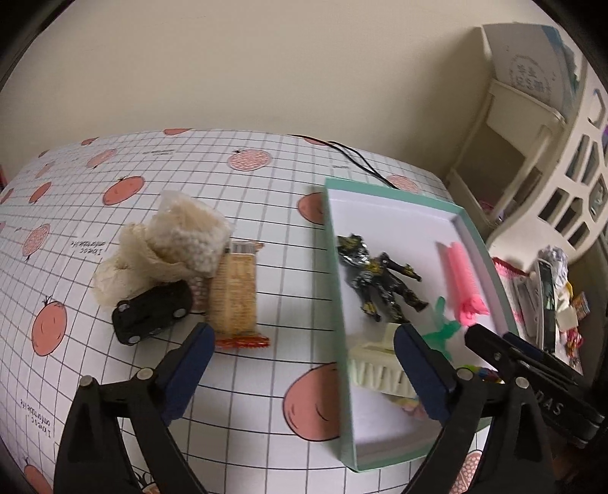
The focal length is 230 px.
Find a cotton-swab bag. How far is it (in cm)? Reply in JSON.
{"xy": [190, 232], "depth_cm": 16.3}
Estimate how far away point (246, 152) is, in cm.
33.8
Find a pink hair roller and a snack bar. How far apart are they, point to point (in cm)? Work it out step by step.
Pink hair roller: pixel (462, 281), depth ~ 22.0 cm
Snack bar: pixel (234, 296), depth ~ 16.7 cm
Difference across the image ~ 23.2 cm
Depth difference = 22.0 - 16.7 = 5.3 cm
Distance = sqrt(difference across the image**2 + depth difference**2) = sqrt(23.2**2 + 5.3**2) = 23.8 cm
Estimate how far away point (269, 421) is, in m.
0.138
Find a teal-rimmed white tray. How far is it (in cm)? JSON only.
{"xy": [344, 380], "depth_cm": 14.5}
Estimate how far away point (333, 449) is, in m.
0.130
